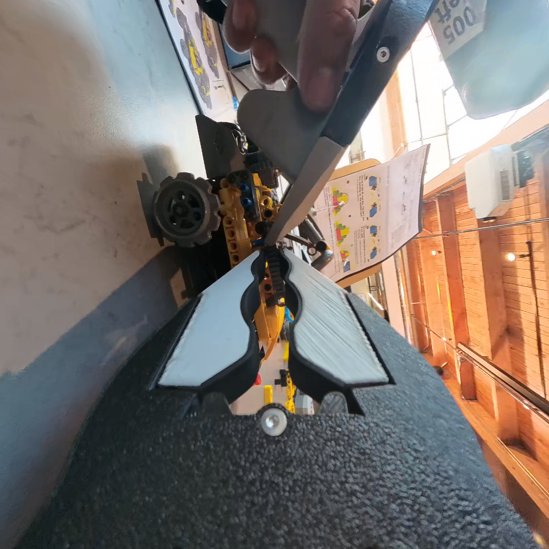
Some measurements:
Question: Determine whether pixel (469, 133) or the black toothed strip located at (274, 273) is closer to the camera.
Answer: black toothed strip located at (274, 273)

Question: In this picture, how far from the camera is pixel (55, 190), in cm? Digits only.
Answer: 8.6

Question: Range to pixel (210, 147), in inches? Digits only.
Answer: 5.8

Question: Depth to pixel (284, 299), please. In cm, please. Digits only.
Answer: 15.2

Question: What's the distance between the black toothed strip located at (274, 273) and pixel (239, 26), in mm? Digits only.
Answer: 136

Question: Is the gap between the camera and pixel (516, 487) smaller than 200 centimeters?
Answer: no

